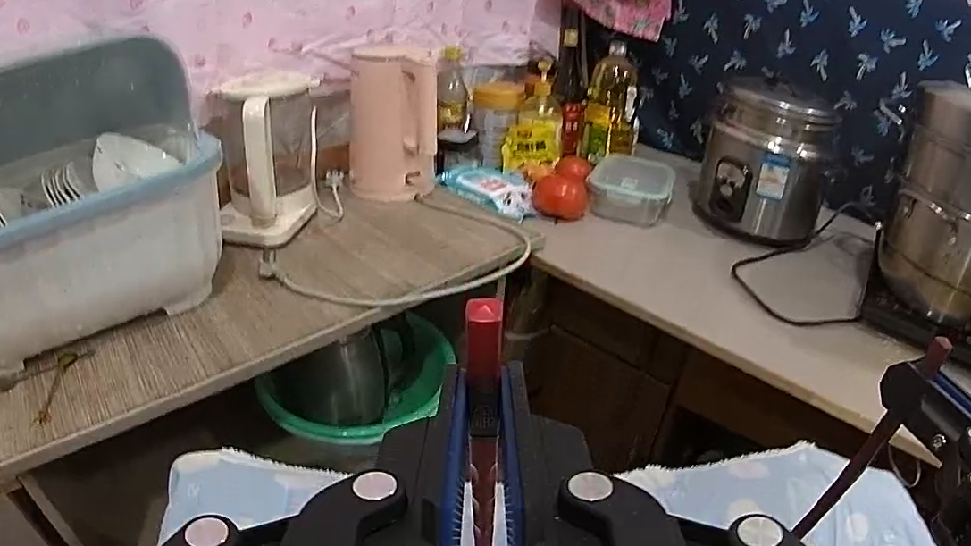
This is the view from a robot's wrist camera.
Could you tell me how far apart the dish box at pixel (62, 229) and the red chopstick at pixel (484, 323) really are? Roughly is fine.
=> Around 52 cm, point to point.
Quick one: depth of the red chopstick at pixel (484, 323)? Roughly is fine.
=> It's 11 cm away.
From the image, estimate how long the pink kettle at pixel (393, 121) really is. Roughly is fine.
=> Roughly 25 cm.
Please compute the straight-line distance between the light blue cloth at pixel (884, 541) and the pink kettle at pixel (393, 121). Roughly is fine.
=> About 86 cm, straight-line.
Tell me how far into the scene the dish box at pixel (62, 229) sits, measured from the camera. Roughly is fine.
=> The camera is 42 cm from the dish box at pixel (62, 229).
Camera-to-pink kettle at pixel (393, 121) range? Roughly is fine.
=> It's 85 cm away.
